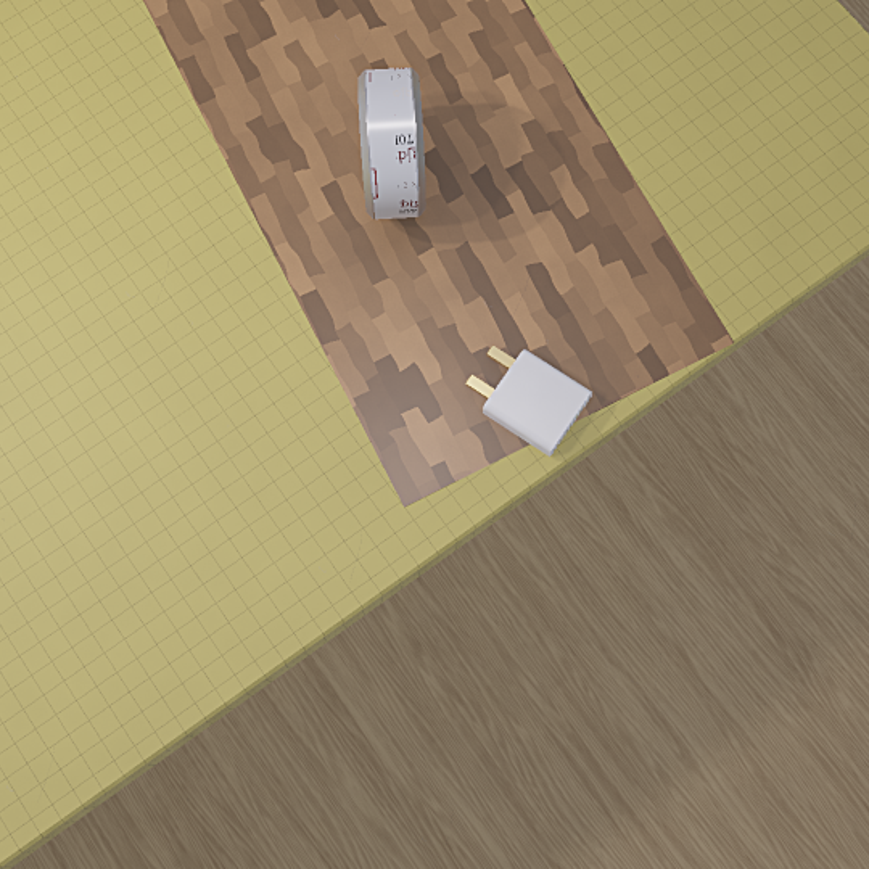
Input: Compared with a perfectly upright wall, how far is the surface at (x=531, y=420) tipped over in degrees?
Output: 89 degrees.
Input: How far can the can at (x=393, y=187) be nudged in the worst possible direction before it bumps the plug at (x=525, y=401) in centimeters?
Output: 8.7 centimetres.
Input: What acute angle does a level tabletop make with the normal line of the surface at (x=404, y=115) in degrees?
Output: 83 degrees.
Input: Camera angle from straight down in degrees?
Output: 16 degrees.
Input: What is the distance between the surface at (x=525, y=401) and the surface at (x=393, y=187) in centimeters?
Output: 14.2 centimetres.
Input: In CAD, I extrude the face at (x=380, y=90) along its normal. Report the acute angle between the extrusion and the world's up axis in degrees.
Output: 16 degrees.
